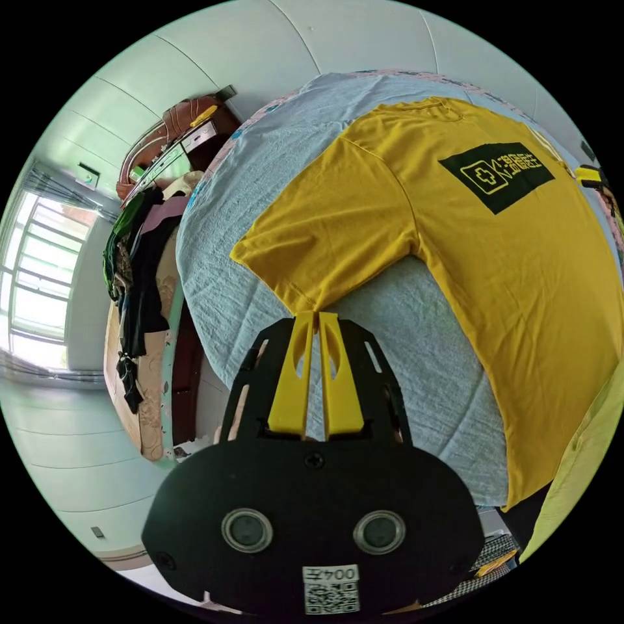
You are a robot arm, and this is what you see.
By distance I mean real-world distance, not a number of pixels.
* **distance between pixel (258,400) and pixel (229,450):** 0.9 in
* **camera range to pixel (216,214):** 14.7 in
* **distance camera to pixel (229,450):** 1.8 in
